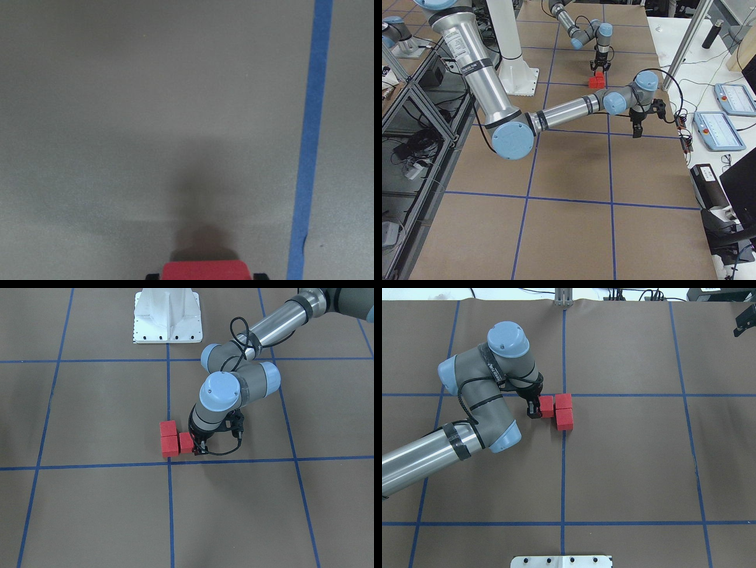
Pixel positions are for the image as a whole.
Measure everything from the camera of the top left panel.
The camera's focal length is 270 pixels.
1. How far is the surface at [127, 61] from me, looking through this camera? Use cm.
16.2
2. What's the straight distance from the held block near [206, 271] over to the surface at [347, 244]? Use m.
0.093
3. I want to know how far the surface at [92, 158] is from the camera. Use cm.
17.0
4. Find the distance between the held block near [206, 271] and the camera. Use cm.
14.7
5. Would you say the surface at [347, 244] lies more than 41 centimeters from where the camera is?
No.
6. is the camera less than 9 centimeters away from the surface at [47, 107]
No.
